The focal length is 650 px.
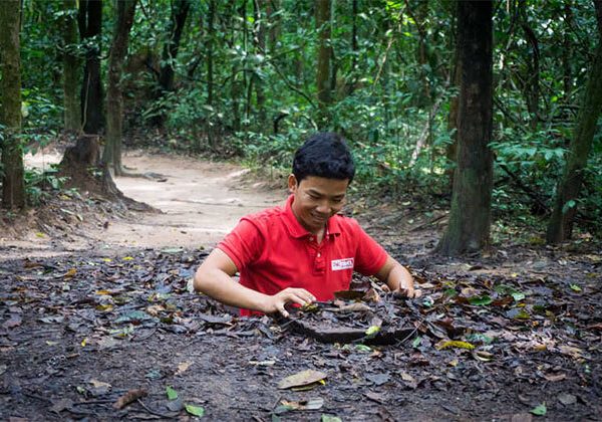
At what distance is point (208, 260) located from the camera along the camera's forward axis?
10.7 feet

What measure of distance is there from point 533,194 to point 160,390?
6.36 metres

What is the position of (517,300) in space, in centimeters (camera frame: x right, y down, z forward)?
(129, 53, 387)

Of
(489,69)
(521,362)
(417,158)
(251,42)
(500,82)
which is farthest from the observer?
(251,42)

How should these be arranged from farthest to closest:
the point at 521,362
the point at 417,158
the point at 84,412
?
1. the point at 417,158
2. the point at 521,362
3. the point at 84,412

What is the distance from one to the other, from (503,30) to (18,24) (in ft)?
18.4

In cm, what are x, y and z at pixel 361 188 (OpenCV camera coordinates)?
(108, -40, 1153)

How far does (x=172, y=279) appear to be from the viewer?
4.81 meters

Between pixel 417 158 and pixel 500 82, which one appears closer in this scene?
pixel 500 82

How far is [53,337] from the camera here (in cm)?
317

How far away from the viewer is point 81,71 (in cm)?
2225

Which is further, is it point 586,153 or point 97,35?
point 97,35

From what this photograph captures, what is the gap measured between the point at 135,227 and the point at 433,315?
599cm

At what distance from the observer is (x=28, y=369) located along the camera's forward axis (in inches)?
107

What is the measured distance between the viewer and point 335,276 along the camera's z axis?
354 centimetres

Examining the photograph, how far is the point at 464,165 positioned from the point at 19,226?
4.55m

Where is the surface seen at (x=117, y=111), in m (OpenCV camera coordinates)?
(-3.46, -1.89, 12.28)

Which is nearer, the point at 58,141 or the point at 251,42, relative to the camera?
the point at 251,42

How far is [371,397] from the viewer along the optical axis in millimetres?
2518

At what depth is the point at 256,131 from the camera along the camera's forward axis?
19562 mm

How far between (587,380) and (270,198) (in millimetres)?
10346

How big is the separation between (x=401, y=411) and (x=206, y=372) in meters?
0.83

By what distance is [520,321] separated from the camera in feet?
11.2
